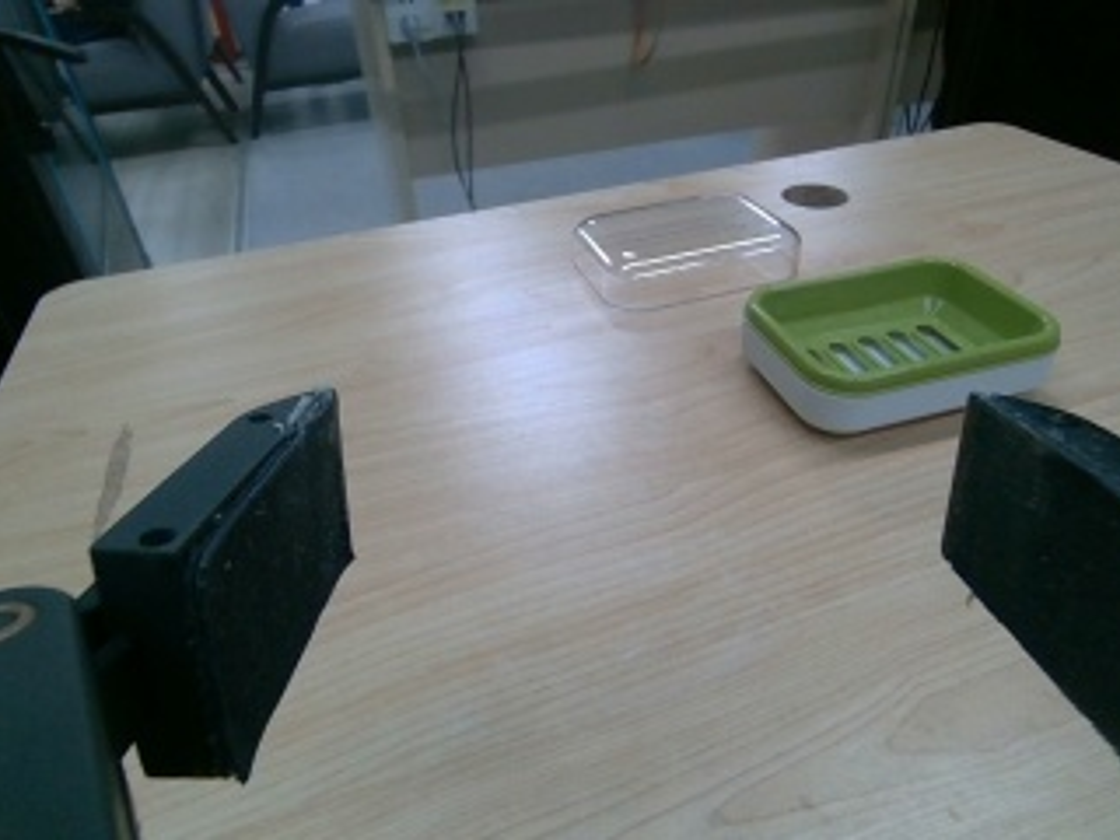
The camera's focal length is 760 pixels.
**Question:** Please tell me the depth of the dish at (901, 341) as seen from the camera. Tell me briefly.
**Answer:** Somewhere near 392mm.

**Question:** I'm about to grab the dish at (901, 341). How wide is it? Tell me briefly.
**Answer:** My estimate is 139mm.

